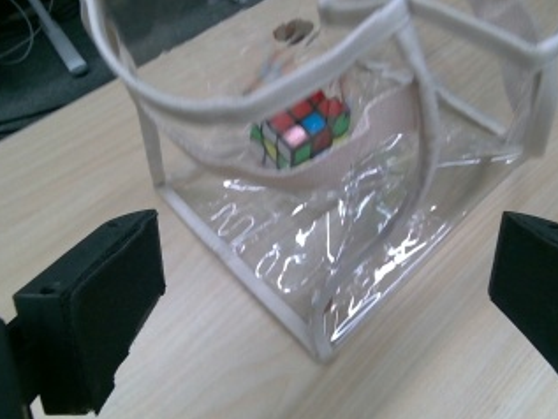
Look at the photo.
the cube @ (300, 127) camera distance (cm): 27.6
depth to the spot at (493, 368) (cm): 22.7
estimated 3D distance, the cube @ (300, 127) to the bag @ (333, 227) (cm): 7.9
depth to the bag @ (333, 227) (cm): 29.2
depth excess of the spot at (338, 212) over the spot at (340, 316) (cm): 4.5
closest to lens, the spot at (102, 189) or the spot at (379, 349): spot at (379, 349)
depth at the spot at (514, 367) (cm): 22.6
the spot at (271, 368) distance to camera (cm): 24.2
